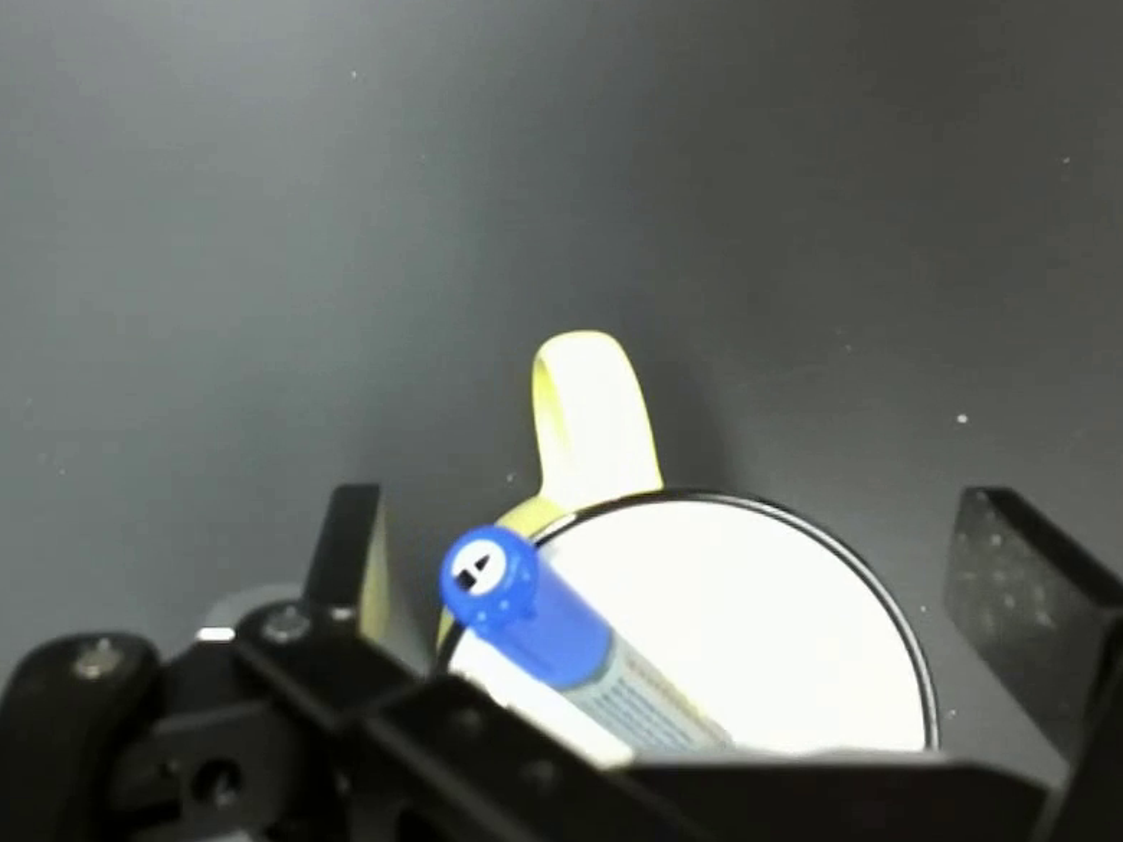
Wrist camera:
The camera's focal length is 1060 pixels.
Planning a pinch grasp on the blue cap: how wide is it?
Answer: 1.6 cm
